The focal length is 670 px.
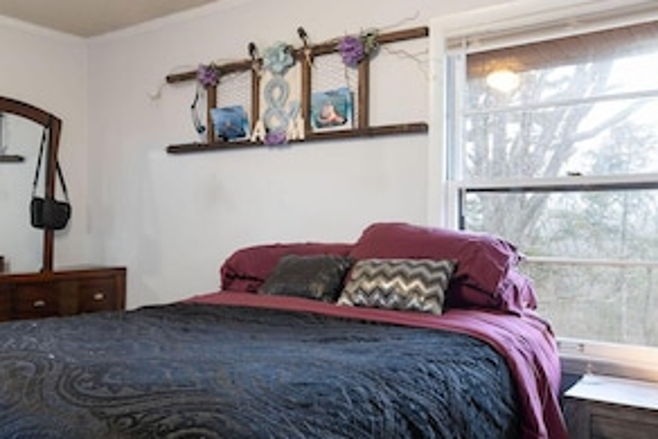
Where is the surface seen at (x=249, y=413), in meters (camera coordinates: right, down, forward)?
(-0.16, 0.37, 1.26)

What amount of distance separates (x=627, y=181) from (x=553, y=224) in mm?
331

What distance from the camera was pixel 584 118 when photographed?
119 inches

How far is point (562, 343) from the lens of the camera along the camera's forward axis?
296 cm

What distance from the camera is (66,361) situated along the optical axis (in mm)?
1555

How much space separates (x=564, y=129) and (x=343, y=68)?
1079mm

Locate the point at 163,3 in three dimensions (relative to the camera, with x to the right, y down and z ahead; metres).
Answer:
(-0.98, -1.27, 3.86)

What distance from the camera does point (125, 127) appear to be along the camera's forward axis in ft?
14.1

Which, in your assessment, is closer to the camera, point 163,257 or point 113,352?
point 113,352

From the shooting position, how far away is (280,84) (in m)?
3.68

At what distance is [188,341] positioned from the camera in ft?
6.41

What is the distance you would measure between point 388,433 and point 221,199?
8.56 feet

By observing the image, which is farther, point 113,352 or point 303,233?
point 303,233

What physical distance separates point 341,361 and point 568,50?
6.40 feet

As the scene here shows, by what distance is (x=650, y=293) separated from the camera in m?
2.86

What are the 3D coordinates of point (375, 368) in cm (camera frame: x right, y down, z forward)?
(10, 37, 169)

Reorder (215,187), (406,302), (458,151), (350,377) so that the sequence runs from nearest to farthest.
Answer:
(350,377) < (406,302) < (458,151) < (215,187)

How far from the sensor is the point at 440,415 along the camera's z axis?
1.68 m

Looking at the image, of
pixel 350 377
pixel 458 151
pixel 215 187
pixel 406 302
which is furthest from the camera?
pixel 215 187

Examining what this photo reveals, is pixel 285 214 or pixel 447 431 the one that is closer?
pixel 447 431

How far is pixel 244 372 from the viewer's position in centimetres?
153

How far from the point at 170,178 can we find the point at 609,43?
8.02 feet

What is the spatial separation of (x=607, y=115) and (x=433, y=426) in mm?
1820
